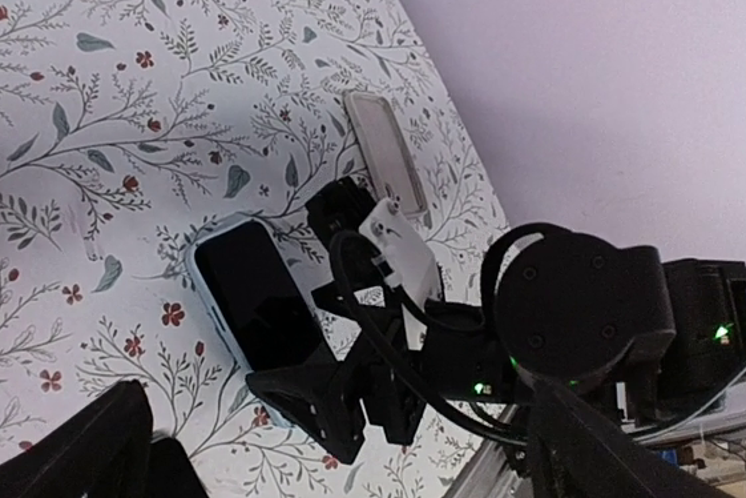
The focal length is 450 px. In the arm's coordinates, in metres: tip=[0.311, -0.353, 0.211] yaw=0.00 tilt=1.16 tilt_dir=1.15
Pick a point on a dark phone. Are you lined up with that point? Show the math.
Dark phone: at (253, 288)
Going straight down, the gripper lands at: (101, 403)
Gap right in the picture ≈ 0.091 m
Gap up in the picture ≈ 0.094 m
Picture right, in the arm's axes = (cos(yaw), sin(yaw)) = (cos(0.00), sin(0.00)) = (1.000, 0.000)
Picture up, in the arm's axes = (-sin(yaw), cos(yaw)) = (0.000, 1.000)
Move = gap right × picture right + gap up × picture up = 0.091 × (1.000, 0.000) + 0.094 × (0.000, 1.000) = (0.091, 0.094) m
New position = tip + move = (0.311, -0.353) + (0.091, 0.094) = (0.402, -0.259) m
Distance to move = √(0.091² + 0.094²) = 0.131 m
Lined up (within 0.02 m)? 0.131 ≥ 0.02, so no
